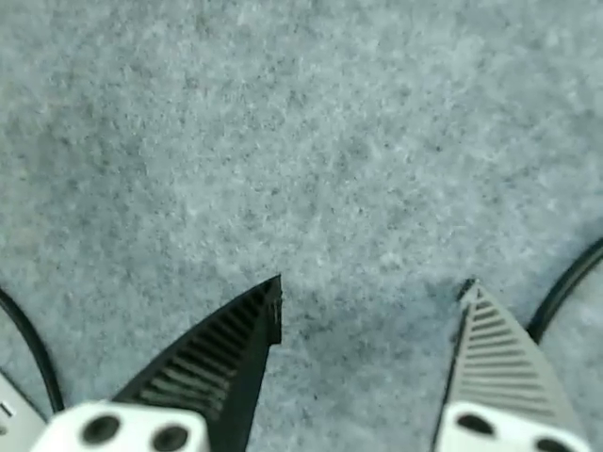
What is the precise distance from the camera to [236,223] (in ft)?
0.42

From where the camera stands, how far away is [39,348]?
159 millimetres

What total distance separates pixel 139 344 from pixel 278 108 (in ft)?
0.30

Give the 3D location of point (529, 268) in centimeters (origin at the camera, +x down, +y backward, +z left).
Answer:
(1.1, -10.6, -5.7)

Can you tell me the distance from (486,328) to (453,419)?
0.03 meters

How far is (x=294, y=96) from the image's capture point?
0.378 ft

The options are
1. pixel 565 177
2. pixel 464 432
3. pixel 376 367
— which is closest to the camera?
pixel 464 432

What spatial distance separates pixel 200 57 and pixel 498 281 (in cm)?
10.1

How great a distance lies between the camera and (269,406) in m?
0.14

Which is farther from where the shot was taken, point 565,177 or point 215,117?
point 215,117

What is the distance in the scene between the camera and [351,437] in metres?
0.13

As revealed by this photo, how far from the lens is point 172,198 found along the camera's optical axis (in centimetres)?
13.1

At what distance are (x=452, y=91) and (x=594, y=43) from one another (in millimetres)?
31

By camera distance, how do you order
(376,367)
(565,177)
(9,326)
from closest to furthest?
(565,177)
(376,367)
(9,326)

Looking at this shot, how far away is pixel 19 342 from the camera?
163 millimetres

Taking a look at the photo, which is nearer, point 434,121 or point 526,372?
point 526,372

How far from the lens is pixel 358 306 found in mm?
121

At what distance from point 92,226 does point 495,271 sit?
4.88 inches

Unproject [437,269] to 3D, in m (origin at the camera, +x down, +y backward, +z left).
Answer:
(0.012, -0.113, -0.036)

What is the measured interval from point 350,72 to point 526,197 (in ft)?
0.17

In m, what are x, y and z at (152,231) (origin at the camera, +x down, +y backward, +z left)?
(0.002, -0.136, 0.047)

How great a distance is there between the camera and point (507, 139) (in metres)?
0.10

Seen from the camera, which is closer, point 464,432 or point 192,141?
point 464,432
